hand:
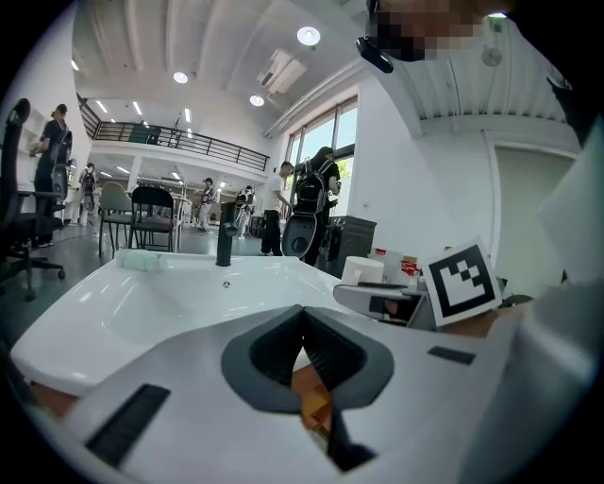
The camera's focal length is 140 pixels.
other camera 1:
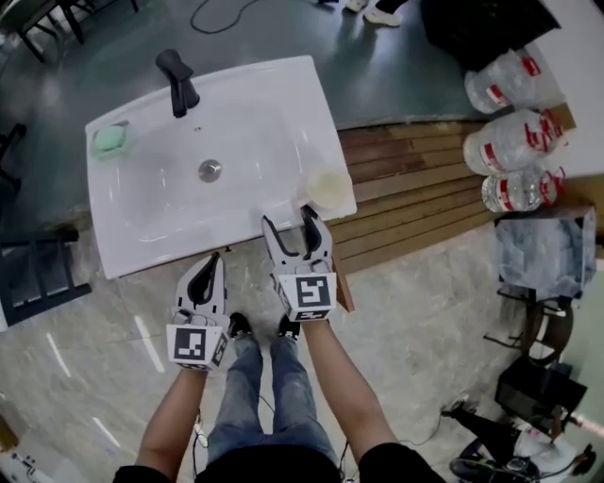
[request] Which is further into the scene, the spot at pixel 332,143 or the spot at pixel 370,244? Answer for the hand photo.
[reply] spot at pixel 332,143
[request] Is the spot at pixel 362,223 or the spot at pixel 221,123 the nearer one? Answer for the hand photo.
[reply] spot at pixel 362,223
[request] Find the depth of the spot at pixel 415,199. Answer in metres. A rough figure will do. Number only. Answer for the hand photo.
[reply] 1.7
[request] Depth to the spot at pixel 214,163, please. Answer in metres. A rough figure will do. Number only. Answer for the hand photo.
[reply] 4.6
